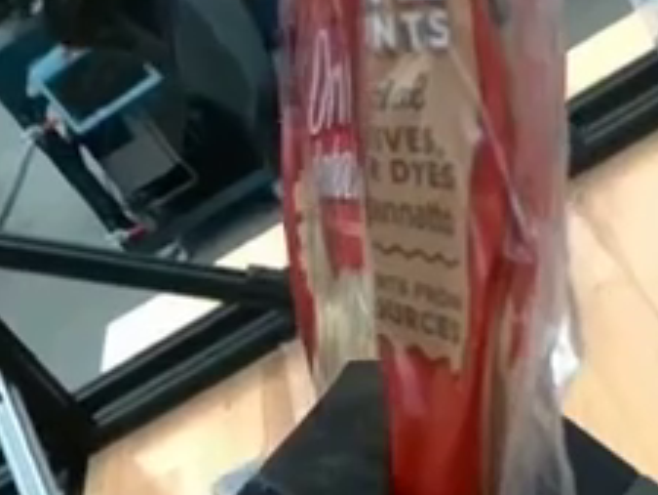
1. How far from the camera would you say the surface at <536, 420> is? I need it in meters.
roughly 0.07 meters
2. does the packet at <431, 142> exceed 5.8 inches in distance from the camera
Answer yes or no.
no
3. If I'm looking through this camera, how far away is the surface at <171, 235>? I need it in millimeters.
roughly 2957 millimeters
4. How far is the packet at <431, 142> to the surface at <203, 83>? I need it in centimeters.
roughly 11 centimeters
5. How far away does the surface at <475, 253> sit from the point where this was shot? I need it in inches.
roughly 3 inches
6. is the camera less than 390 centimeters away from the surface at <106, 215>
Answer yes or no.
yes
